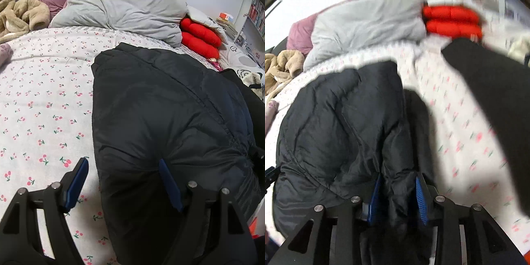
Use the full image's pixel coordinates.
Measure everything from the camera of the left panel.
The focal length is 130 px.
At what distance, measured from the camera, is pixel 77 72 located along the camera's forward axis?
27.3 centimetres

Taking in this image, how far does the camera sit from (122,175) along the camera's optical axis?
0.388ft

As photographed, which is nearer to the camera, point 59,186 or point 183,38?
point 59,186

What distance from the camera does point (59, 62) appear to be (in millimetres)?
273

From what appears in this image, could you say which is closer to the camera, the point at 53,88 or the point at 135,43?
the point at 53,88

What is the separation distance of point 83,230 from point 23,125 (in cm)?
19.3

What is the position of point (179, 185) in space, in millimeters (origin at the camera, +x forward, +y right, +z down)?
(77, 33, 36)

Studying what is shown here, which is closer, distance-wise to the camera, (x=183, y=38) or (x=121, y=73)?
(x=121, y=73)

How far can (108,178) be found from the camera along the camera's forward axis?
11.9 centimetres

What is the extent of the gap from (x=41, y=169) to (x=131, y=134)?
137 millimetres

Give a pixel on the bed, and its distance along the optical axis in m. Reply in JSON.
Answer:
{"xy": [26, 114], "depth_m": 0.172}

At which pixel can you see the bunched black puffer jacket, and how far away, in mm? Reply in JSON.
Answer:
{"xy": [164, 114], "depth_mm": 156}

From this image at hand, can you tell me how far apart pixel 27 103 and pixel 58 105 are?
7.6 centimetres

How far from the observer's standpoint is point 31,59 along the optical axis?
24.3 centimetres

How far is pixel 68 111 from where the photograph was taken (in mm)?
204

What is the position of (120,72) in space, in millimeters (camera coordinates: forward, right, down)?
(191, -19, -100)

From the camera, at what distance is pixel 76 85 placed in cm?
24.8

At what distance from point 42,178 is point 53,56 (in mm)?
342

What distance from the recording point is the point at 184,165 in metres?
0.134
